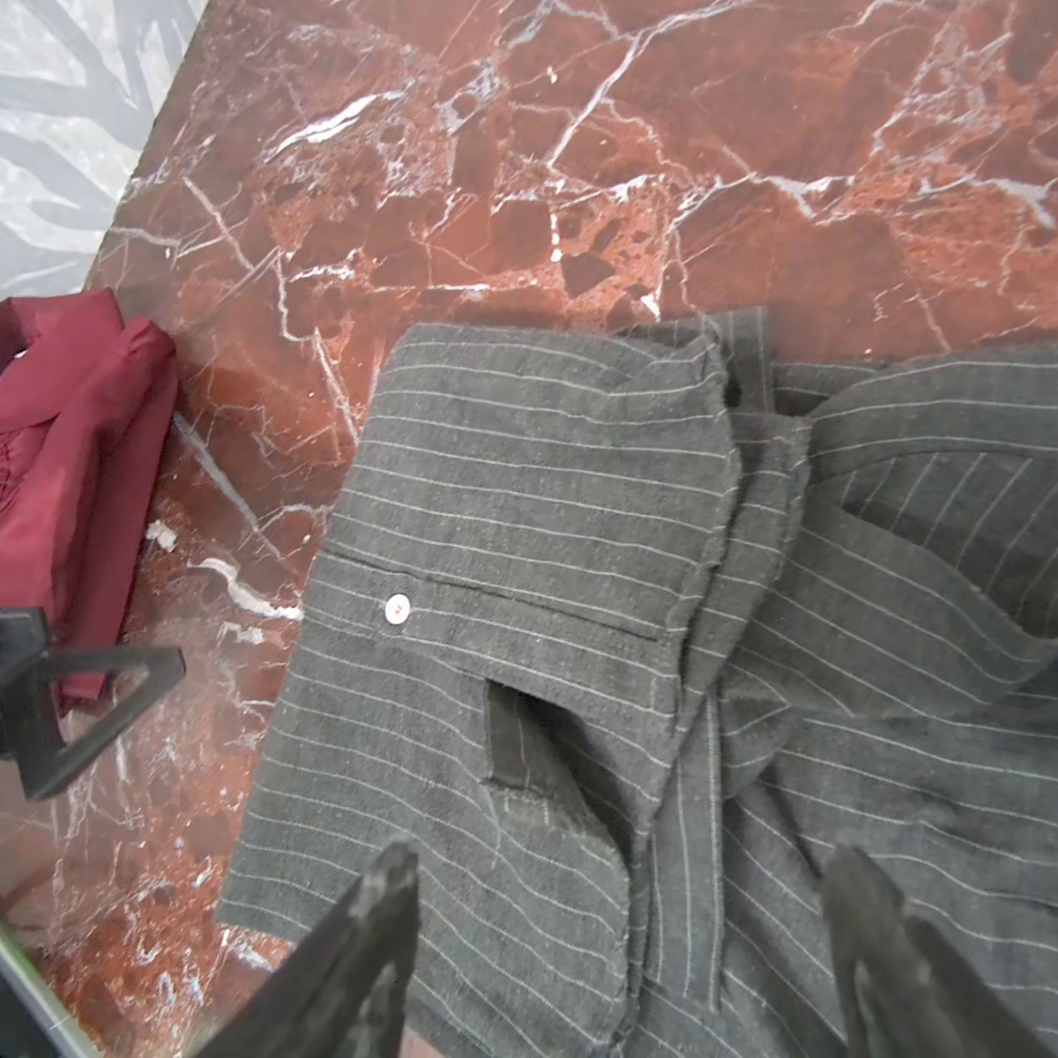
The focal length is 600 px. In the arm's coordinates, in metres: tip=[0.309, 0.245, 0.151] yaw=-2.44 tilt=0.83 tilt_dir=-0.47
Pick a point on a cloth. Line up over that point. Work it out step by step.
Cloth: pixel (1038, 619)
Spot straight below the gripper: (744, 788)
Offset right in the picture ~ 0.093 m
Offset up in the picture ~ 0.048 m
Picture right, in the arm's axes = (cos(yaw), sin(yaw)) = (cos(-2.44), sin(-2.44)) = (-0.764, -0.645)
Picture up, in the arm's axes = (-sin(yaw), cos(yaw)) = (0.645, -0.764)
Move = offset right * picture right + offset up * picture up = 0.093 * (-0.764, -0.645) + 0.048 * (0.645, -0.764) = (-0.040, -0.097) m
Goal = tip + move = (0.309, 0.245) + (-0.040, -0.097) = (0.269, 0.148) m
Distance to move = sqrt((-0.040)**2 + (-0.097)**2) = 0.105 m
Lined up before moving (within 0.02 m)? 0.105 >= 0.02, so no
